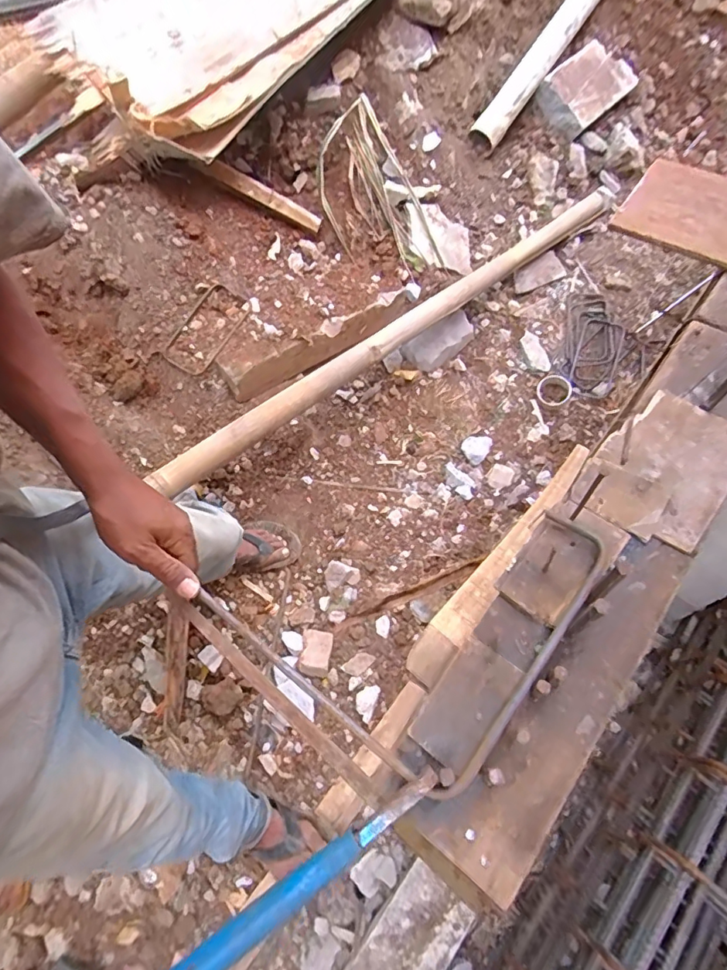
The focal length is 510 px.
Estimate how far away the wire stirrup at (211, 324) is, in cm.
124.6
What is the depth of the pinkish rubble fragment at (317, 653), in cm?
110.2
